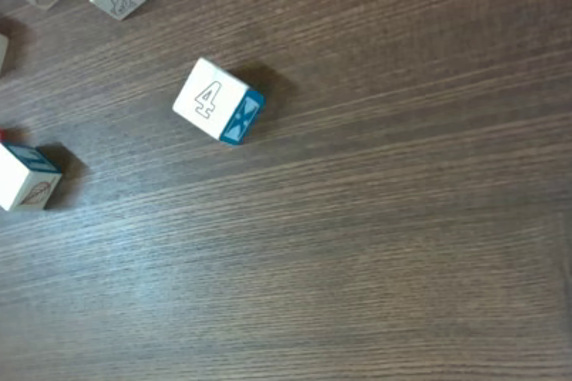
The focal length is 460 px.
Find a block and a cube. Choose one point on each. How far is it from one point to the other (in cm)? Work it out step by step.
Block: pixel (219, 104), depth ≈ 22.7 cm
Cube: pixel (20, 176), depth ≈ 26.9 cm
Offset in the image plane ≈ 12.2 cm
Depth offset = 26.9 − 22.7 = 4.2 cm
Distance = √(offset in the image plane² + depth offset²) = √(12.2² + 4.2²) = 12.9 cm
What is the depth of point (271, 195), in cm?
25.3
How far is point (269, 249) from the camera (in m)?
0.257
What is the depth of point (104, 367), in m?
0.299
